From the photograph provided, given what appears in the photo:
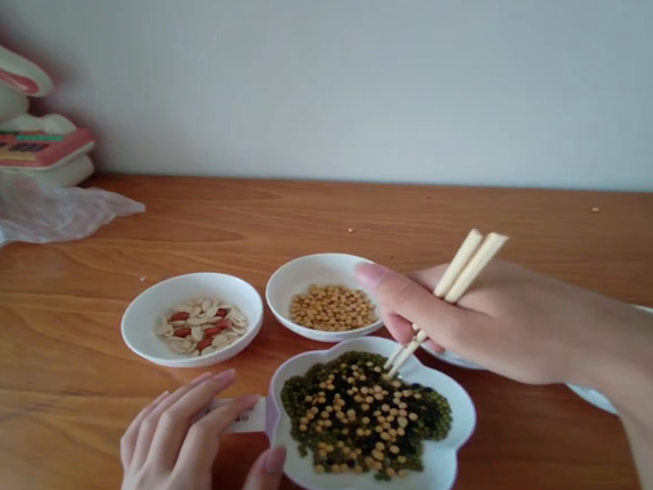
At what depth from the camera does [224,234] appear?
1.518 feet

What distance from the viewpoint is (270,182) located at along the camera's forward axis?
561 mm

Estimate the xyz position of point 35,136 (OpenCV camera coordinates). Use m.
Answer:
(-0.416, -0.205, 0.501)

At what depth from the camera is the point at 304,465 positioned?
225mm

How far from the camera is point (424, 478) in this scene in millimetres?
221

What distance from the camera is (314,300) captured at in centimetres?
34.8

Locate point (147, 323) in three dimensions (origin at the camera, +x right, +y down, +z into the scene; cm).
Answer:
(-16.1, 9.3, 29.7)

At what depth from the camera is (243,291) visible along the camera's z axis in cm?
31.9

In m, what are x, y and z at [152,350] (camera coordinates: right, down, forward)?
(-0.150, 0.120, 0.282)

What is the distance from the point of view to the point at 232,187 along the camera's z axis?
21.47 inches

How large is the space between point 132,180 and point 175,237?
0.634 feet

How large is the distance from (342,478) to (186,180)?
21.23 inches

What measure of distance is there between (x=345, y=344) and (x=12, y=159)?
1.788 feet

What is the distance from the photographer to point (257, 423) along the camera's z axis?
0.224m

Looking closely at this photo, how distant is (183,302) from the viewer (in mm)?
332
